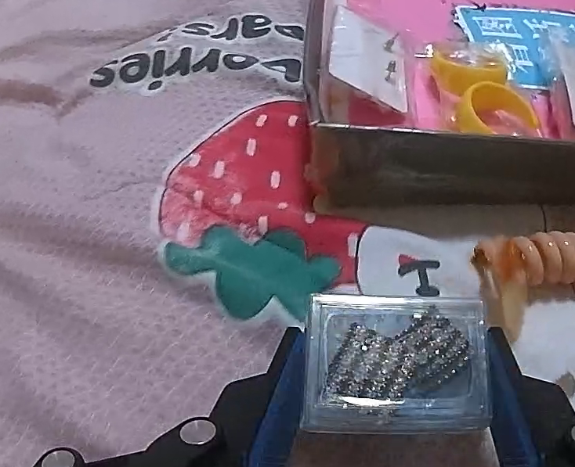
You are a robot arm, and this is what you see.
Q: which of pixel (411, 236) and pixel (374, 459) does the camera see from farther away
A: Pixel (411, 236)
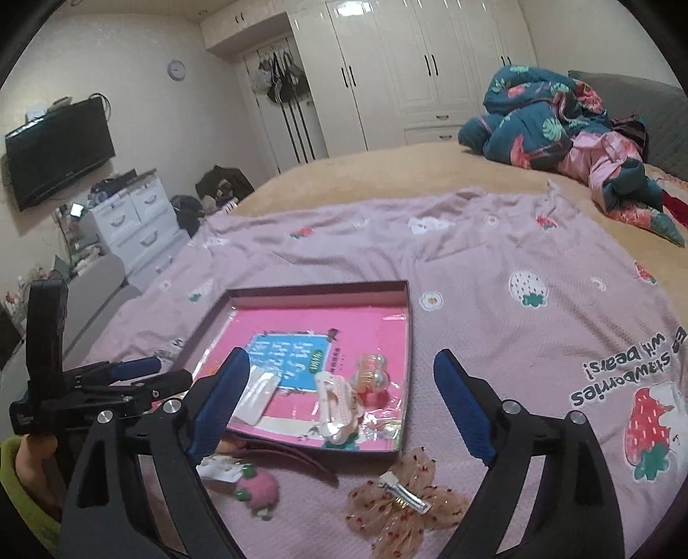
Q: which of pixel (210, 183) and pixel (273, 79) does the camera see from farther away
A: Pixel (273, 79)
